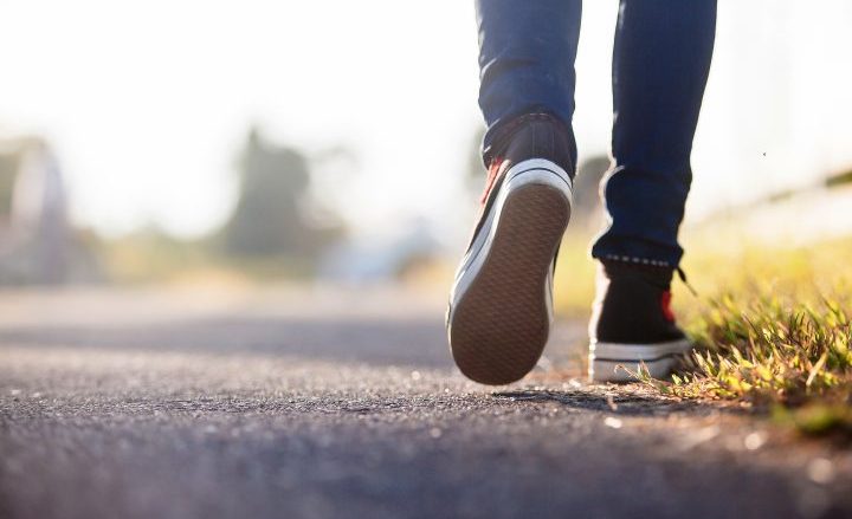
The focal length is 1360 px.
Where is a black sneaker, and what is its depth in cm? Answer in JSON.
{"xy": [512, 254], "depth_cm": 124.8}
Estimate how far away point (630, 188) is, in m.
1.349
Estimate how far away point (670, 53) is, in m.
1.346
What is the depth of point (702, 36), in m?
1.350
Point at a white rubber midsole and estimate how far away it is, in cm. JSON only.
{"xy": [492, 221], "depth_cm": 127.3}
